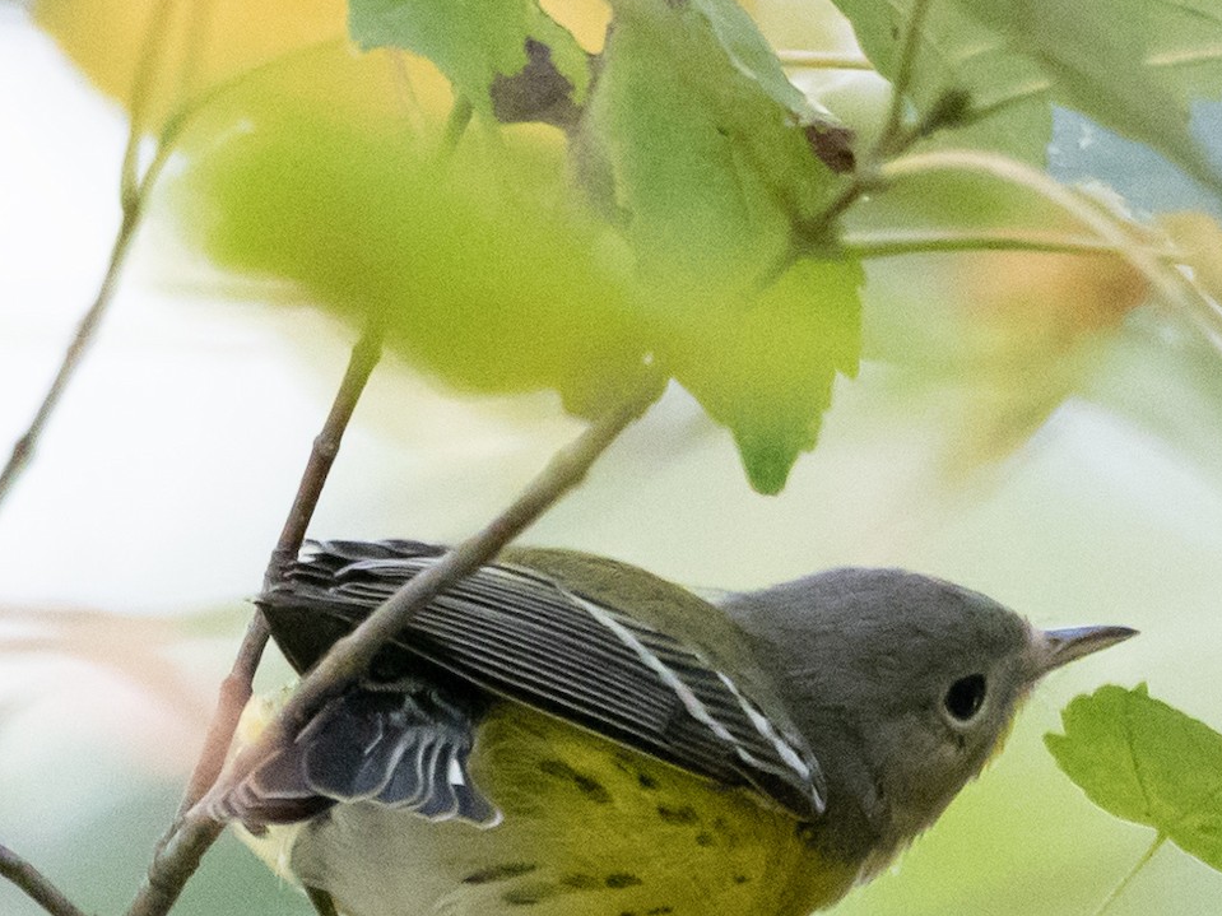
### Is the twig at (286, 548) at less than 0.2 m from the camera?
no

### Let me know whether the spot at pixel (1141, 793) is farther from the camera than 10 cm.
yes

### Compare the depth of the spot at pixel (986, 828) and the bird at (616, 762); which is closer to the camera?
the bird at (616, 762)

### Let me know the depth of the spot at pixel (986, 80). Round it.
roughly 18 cm

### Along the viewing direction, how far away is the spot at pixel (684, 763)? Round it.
roughly 29 cm

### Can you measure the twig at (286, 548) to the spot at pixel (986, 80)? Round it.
roughly 10 cm

